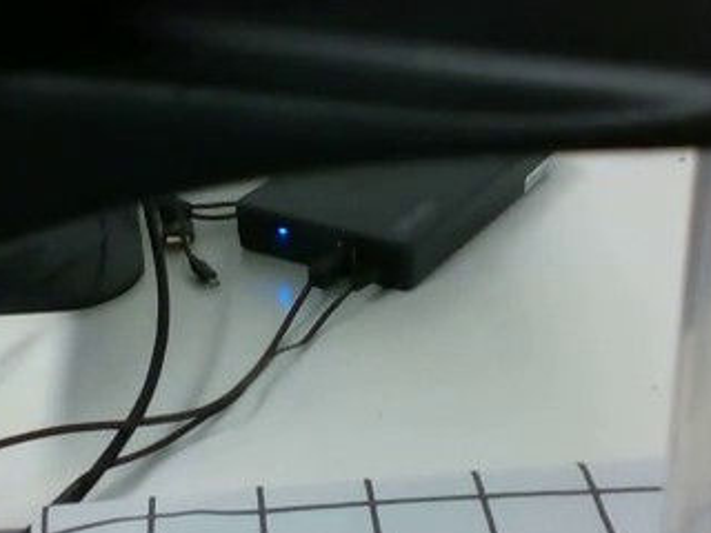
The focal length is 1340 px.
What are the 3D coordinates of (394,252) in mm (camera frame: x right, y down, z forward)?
(16, -6, 553)

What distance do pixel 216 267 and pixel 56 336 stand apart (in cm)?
8.5

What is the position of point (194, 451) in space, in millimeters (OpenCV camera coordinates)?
(-56, 65, 463)

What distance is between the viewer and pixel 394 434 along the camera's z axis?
476 millimetres

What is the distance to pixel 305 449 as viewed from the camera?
0.467 metres

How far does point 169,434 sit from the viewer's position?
0.469 m

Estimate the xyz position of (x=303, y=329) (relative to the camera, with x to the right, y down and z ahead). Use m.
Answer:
(-0.021, 0.025, 0.536)

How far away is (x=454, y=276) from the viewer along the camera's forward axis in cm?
57.7

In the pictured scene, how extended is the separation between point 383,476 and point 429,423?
3.7cm

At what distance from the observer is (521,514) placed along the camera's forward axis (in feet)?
1.424

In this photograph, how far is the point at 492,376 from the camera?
51.0 centimetres

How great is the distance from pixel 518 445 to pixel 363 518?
69mm

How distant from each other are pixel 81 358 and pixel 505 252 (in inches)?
7.68

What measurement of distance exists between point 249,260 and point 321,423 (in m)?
0.129

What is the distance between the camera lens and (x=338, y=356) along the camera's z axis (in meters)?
0.520

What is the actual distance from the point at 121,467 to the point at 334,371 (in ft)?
0.319

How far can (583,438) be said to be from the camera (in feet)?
1.554

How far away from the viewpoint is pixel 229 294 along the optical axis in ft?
1.854
